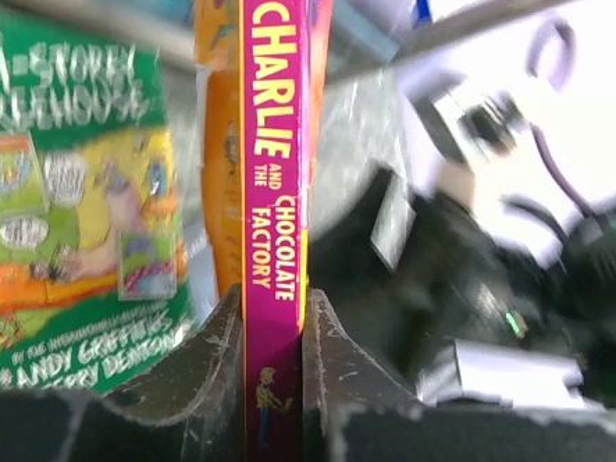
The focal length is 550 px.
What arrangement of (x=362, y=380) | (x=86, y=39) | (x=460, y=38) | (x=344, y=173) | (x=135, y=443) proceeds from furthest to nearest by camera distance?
(x=344, y=173), (x=460, y=38), (x=86, y=39), (x=362, y=380), (x=135, y=443)

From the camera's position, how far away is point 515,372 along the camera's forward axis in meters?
0.84

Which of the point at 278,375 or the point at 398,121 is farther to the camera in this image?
the point at 398,121

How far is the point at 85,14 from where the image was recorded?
31.4cm

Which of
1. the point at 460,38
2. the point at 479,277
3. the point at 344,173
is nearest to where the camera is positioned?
the point at 479,277

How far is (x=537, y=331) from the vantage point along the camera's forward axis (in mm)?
289

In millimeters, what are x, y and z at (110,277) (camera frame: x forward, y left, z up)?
(298, 109, -26)

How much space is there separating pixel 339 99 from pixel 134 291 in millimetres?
457

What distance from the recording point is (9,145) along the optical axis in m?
0.26

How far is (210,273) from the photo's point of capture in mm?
418

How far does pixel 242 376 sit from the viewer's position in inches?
3.96

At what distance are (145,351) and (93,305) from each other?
0.04m

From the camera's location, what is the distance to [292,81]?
100mm

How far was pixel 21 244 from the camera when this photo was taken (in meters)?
0.26

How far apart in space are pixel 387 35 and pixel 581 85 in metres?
0.49

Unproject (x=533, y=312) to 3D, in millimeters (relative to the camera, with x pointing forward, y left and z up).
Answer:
(286, -119, -43)

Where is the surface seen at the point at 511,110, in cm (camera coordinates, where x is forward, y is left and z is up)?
(26.4, -9.8, 5.8)

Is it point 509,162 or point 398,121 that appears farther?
point 398,121

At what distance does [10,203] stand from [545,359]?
29.0 centimetres

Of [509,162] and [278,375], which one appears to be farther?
[509,162]

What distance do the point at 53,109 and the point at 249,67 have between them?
0.724 feet

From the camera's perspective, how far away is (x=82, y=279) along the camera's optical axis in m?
0.28

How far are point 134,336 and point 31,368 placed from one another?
6.1cm
